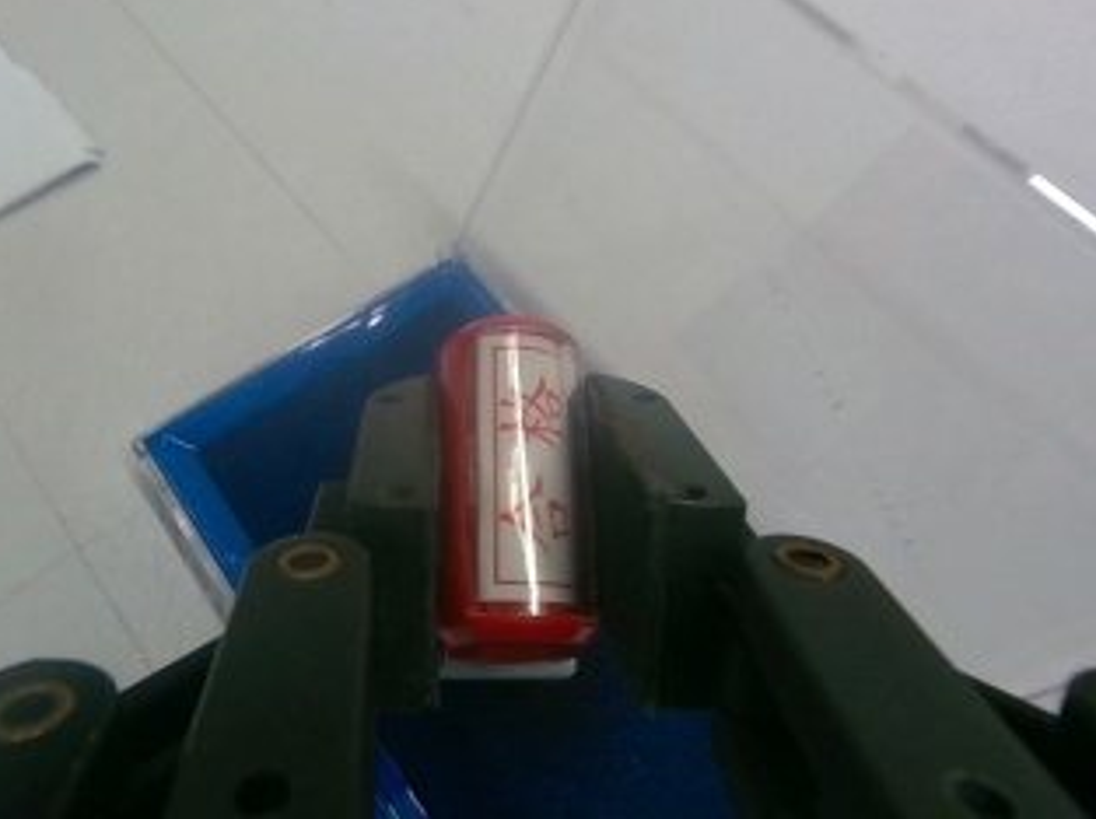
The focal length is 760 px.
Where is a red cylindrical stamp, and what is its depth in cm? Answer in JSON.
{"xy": [512, 617], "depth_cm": 8.6}
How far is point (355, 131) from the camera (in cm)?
22.0
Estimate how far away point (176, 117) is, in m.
0.220
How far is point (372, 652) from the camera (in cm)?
6.3
